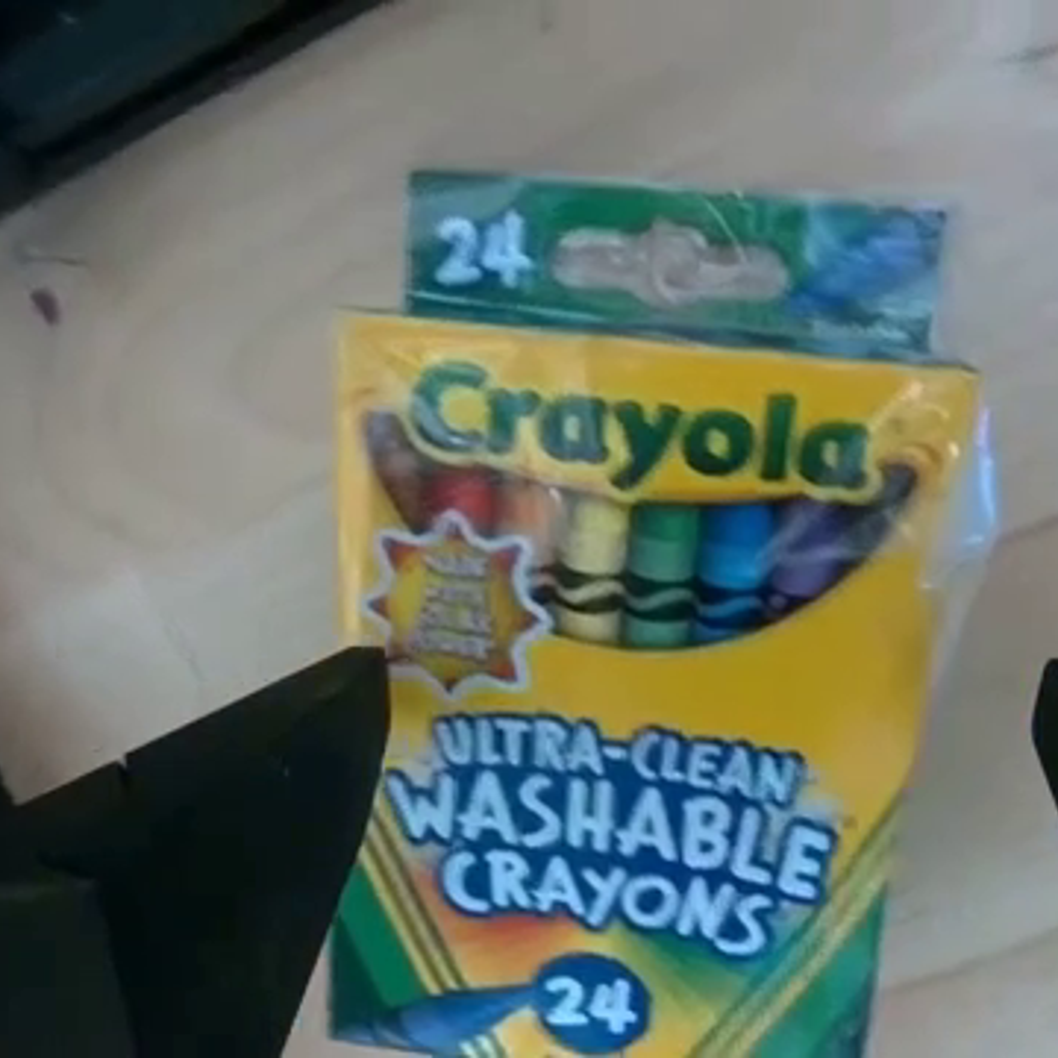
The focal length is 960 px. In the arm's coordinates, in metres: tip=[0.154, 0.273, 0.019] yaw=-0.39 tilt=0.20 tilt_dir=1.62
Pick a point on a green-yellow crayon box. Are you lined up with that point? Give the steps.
Green-yellow crayon box: at (650, 512)
Going straight down, the gripper lands at: (716, 703)
Offset right in the picture ≈ -0.007 m
Offset up in the picture ≈ 0.023 m
Picture right, in the arm's axes = (cos(yaw), sin(yaw)) = (cos(-0.39), sin(-0.39)) = (0.925, -0.380)
Picture up, in the arm's axes = (-sin(yaw), cos(yaw)) = (0.380, 0.925)
Move = offset right × picture right + offset up × picture up = -0.007 × (0.925, -0.380) + 0.023 × (0.380, 0.925) = (0.002, 0.024) m
Target = tip + move = (0.154, 0.273) + (0.002, 0.024) = (0.156, 0.297) m
Distance to move = √(0.002² + 0.024²) = 0.024 m
Lined up (within 0.02 m)? 0.024 ≥ 0.02, so no
